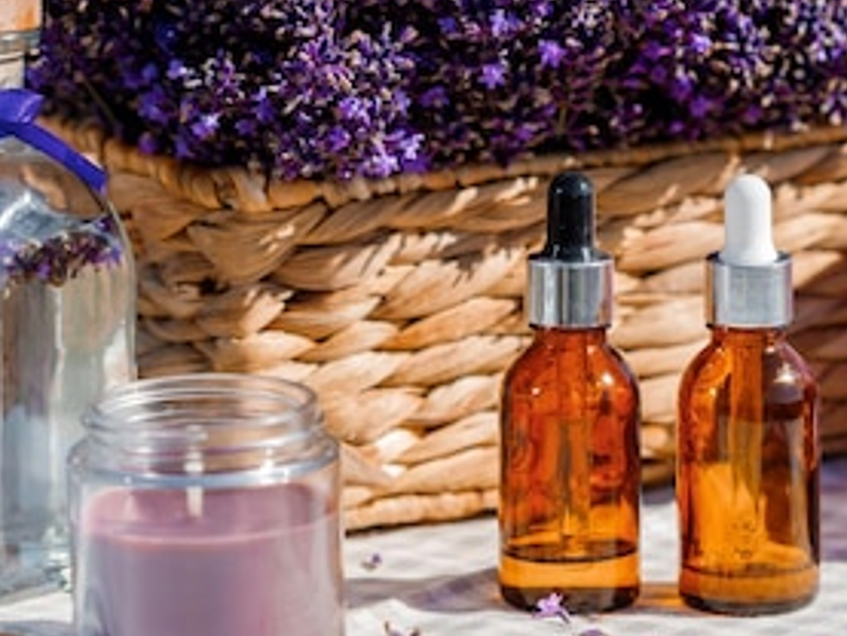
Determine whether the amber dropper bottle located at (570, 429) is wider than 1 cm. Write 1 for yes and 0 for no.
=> 1
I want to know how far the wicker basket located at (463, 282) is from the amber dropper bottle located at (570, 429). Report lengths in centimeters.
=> 7.9 cm
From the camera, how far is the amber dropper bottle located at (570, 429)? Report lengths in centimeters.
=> 114.6 cm
